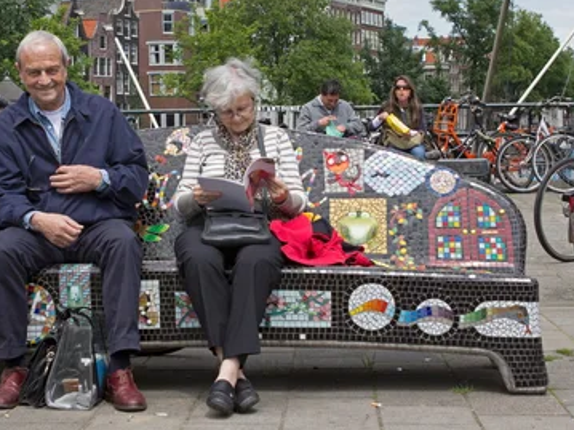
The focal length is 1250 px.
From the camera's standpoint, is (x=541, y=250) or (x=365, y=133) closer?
(x=541, y=250)

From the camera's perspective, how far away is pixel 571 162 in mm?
7707

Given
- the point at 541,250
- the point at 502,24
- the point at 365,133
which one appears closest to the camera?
the point at 541,250

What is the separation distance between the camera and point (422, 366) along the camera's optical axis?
17.5ft

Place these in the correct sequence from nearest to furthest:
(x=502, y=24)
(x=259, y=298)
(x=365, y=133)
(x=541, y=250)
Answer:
(x=259, y=298), (x=541, y=250), (x=365, y=133), (x=502, y=24)

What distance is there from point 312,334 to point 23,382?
3.60 feet

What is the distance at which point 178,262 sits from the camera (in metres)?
4.76

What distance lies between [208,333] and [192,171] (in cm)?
75

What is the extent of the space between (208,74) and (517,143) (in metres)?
11.7

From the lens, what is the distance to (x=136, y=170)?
492 centimetres

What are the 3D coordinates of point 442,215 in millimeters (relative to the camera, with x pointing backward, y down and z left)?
(-5250, -1, -643)

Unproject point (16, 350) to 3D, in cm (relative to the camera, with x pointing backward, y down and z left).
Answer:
(-467, 51, 101)

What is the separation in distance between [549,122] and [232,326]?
13.7 meters

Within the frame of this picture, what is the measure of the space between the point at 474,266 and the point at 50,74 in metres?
1.87

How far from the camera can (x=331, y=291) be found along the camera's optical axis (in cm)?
473

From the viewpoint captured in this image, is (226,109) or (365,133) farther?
(365,133)

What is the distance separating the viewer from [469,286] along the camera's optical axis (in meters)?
4.71

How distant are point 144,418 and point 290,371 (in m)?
1.03

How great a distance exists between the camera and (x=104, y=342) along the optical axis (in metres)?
4.70

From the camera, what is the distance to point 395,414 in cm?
442

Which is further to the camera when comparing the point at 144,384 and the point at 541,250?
the point at 541,250

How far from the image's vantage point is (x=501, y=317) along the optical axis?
15.5 ft

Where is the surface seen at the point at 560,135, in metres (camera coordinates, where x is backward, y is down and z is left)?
(-15.59, -0.99, -3.36)
